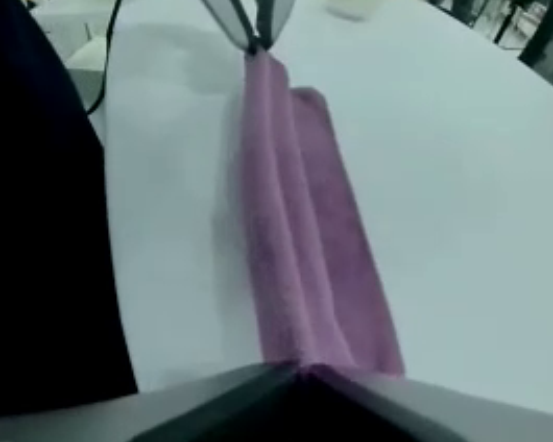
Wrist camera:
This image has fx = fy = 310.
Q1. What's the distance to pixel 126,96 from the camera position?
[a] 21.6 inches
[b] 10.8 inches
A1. b

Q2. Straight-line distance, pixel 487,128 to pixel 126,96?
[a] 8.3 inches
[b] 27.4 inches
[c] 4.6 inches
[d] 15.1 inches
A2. d

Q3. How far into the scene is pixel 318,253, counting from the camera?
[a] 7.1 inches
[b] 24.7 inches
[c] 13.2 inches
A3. a

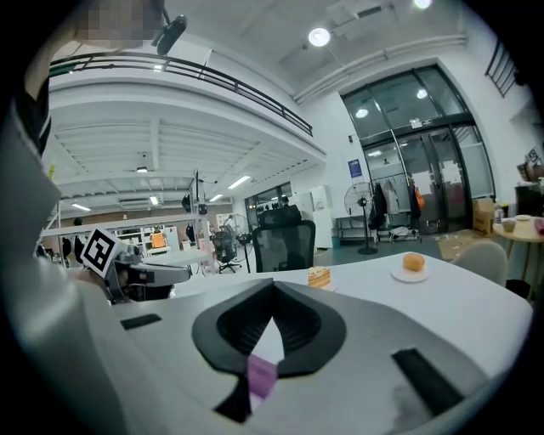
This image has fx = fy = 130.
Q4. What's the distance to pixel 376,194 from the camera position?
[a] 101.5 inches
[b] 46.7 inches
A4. a

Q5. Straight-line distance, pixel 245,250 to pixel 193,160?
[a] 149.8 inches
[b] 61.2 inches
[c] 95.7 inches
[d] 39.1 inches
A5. c

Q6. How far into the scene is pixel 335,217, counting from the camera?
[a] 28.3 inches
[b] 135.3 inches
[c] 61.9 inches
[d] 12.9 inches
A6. b

